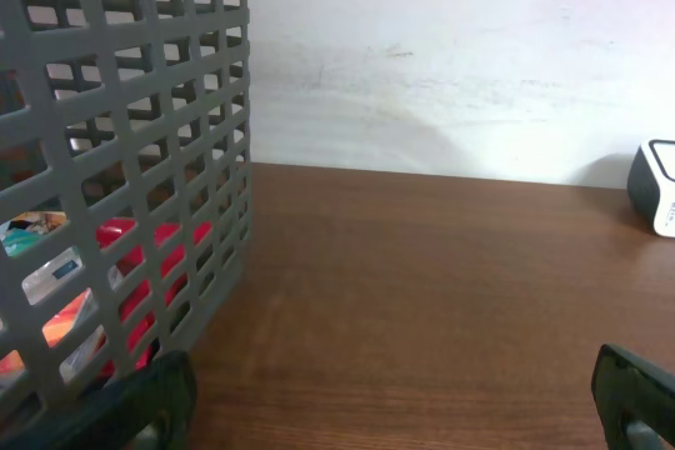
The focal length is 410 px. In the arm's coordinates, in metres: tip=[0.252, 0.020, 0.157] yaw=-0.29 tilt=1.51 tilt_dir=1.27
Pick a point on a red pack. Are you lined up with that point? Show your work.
Red pack: pixel (168, 263)
Going straight down, the gripper lands: below the picture
Gap right in the picture ~ -0.131 m
Gap up in the picture ~ 0.132 m
Picture right, in the arm's axes = (cos(yaw), sin(yaw)) = (cos(-0.29), sin(-0.29)) = (0.958, -0.286)
Picture up, in the arm's axes = (-sin(yaw), cos(yaw)) = (0.286, 0.958)
Move = gap right * picture right + gap up * picture up = -0.131 * (0.958, -0.286) + 0.132 * (0.286, 0.958) = (-0.088, 0.164) m
Goal = tip + move = (0.252, 0.020) + (-0.088, 0.164) = (0.164, 0.184) m
Length of the move = sqrt((-0.088)**2 + 0.164**2) = 0.186 m
Lined up (within 0.02 m)? 0.186 >= 0.02, so no
